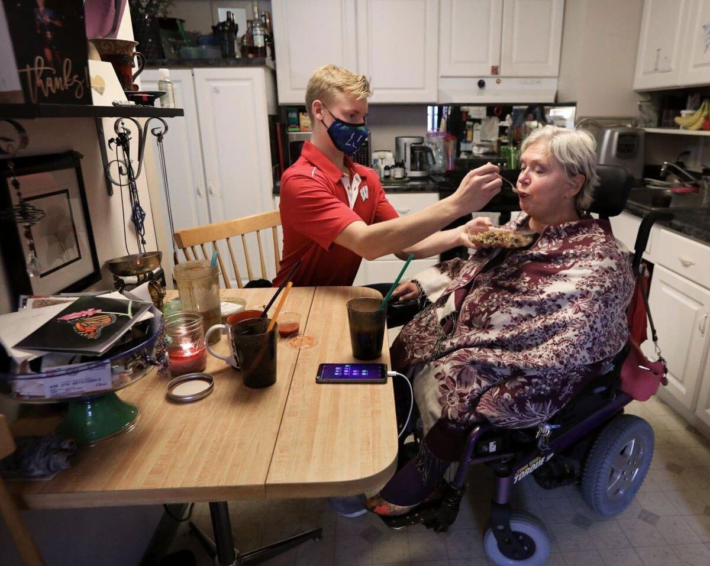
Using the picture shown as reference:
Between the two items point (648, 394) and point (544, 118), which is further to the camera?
point (544, 118)

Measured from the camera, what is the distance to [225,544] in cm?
121

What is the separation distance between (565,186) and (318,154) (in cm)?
80

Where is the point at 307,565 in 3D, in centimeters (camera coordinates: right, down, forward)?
(-14, 85, 149)

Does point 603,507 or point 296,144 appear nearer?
point 603,507

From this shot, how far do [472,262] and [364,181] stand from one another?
496 millimetres

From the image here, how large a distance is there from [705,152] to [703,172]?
224mm

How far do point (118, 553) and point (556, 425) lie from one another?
1241 millimetres

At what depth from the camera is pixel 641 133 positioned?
9.57 ft

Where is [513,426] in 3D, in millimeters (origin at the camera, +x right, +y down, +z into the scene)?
(416, 375, 1293)

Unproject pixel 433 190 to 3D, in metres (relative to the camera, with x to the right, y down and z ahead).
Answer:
(0.51, -0.60, 3.20)

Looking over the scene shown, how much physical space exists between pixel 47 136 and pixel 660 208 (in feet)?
8.05

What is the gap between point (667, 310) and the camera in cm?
214

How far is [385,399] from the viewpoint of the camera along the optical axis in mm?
969

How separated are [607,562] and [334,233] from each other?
1.29 meters

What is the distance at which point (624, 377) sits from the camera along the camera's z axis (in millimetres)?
1452

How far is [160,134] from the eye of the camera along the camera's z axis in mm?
1474

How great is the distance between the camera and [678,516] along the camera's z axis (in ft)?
5.40

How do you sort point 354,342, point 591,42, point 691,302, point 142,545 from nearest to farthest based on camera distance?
1. point 354,342
2. point 142,545
3. point 691,302
4. point 591,42

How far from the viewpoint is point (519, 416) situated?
4.19ft

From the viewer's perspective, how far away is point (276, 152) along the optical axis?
335cm

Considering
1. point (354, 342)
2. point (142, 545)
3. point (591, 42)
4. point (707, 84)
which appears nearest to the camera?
point (354, 342)

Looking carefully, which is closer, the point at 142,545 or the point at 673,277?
the point at 142,545
